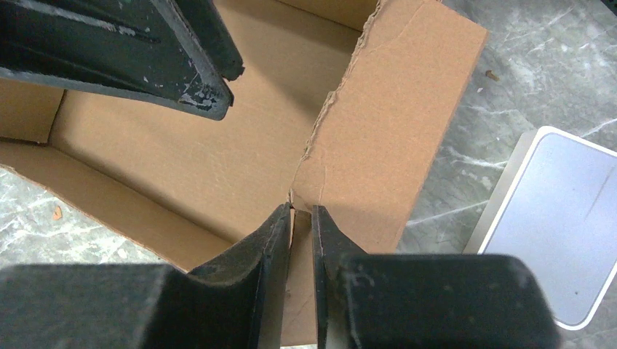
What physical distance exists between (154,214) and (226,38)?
141mm

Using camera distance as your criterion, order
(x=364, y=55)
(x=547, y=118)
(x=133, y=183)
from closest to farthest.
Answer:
(x=364, y=55), (x=547, y=118), (x=133, y=183)

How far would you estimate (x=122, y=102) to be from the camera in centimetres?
25.1

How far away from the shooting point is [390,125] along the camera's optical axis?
0.145 metres

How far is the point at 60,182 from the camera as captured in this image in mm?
211

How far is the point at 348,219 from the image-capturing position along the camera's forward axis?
0.143 metres

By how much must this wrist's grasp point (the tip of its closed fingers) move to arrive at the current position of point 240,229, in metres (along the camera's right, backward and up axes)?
(-0.049, -0.084, -0.023)

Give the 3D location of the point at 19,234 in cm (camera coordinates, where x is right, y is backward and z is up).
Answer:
(-25.2, -26.7, -5.3)

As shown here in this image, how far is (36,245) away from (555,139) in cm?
39.3

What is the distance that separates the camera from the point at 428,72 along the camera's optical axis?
0.146m

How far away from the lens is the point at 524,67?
0.678 feet

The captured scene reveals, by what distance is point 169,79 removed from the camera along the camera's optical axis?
114 mm

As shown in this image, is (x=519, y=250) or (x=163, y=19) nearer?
(x=163, y=19)

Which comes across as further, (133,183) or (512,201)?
(133,183)

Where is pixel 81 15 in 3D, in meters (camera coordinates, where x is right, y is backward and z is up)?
(-0.071, -0.096, 0.048)

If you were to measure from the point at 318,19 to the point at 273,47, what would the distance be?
0.038m

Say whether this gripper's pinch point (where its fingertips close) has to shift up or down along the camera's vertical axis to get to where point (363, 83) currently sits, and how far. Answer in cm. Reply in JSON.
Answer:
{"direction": "up", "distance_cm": 6.0}

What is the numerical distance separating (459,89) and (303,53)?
4.75 inches

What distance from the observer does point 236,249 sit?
9.1cm

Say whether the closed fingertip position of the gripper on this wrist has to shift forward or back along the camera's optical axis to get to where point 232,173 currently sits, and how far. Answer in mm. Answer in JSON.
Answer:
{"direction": "forward", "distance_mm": 85}

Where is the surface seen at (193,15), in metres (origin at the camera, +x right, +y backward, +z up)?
(-0.054, -0.141, 0.071)

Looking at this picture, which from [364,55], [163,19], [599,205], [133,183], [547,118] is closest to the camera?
[163,19]

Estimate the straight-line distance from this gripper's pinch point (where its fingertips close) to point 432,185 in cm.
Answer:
10.8

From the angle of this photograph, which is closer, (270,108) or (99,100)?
(270,108)

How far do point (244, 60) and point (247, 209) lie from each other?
0.111 metres

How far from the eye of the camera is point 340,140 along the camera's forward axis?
14.4 centimetres

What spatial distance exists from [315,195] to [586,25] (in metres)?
0.212
